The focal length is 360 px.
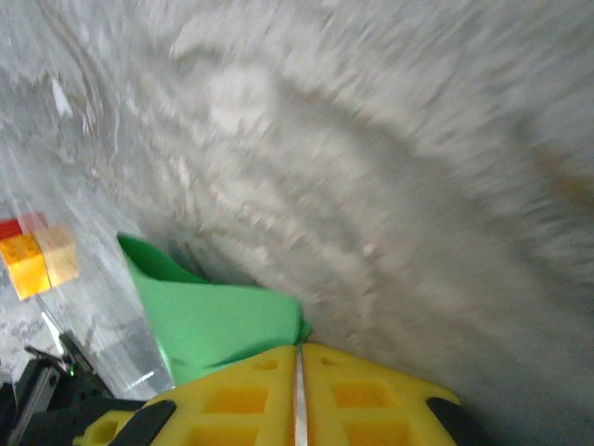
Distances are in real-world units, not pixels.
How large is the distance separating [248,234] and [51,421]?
0.512 ft

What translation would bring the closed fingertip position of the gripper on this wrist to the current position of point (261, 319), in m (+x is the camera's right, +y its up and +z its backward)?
(-0.011, 0.010, -0.004)

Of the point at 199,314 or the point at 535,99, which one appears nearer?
the point at 535,99

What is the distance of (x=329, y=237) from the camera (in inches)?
2.91

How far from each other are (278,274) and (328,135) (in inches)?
1.56

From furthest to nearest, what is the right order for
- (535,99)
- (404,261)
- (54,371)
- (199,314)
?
1. (54,371)
2. (199,314)
3. (404,261)
4. (535,99)

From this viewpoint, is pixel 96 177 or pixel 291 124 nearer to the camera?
pixel 291 124

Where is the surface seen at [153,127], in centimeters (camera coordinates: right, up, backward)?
(-4.5, 2.9, -11.1)

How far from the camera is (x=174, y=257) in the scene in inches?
5.30

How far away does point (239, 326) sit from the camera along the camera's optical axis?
0.103 metres

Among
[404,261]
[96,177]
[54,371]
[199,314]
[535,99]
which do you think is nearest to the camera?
[535,99]

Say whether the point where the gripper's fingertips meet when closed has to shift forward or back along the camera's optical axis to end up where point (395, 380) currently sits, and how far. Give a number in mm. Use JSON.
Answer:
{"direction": "back", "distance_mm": 23}

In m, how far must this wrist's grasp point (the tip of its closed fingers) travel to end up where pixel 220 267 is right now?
0.038

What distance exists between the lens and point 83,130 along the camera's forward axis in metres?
0.158

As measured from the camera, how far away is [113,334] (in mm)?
270

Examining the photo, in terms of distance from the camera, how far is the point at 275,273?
92 mm

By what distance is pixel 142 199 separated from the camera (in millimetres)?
137

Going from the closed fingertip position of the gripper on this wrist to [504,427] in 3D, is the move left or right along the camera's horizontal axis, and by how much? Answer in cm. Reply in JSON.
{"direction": "right", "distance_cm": 3.4}

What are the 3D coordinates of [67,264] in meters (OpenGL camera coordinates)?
(-0.197, -0.035, -0.306)

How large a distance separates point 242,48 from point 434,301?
6.0 cm

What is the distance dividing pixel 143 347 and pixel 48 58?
0.522 ft

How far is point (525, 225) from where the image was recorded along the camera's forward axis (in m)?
0.047

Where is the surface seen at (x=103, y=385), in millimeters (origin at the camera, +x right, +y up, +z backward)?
(-223, -185, -411)

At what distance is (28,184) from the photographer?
1.003 ft

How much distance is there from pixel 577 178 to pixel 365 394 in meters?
0.053

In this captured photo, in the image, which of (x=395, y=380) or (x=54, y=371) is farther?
(x=54, y=371)

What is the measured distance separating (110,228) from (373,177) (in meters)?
0.159
